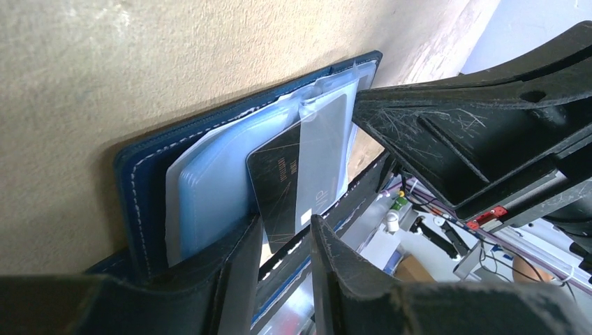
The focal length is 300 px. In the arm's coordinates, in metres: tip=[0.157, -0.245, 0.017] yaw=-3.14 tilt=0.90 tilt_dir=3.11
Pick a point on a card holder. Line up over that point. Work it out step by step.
Card holder: pixel (144, 160)
Spot straight below the gripper: (280, 216)
Gap right in the picture ≈ -0.041 m
Gap up in the picture ≈ 0.072 m
Picture right, in the arm's axes = (cos(yaw), sin(yaw)) = (cos(-3.14), sin(-3.14)) = (-1.000, -0.002)
Picture up, in the arm's axes = (-sin(yaw), cos(yaw)) = (0.002, -1.000)
Move = gap right × picture right + gap up × picture up = -0.041 × (-1.000, -0.002) + 0.072 × (0.002, -1.000) = (0.041, -0.072) m
Goal = tip + move = (0.157, -0.245) + (0.041, -0.072) = (0.198, -0.317) m
Length of the move = √(0.041² + (-0.072)²) = 0.083 m
Lined up before the move (within 0.02 m)? 0.083 ≥ 0.02, so no
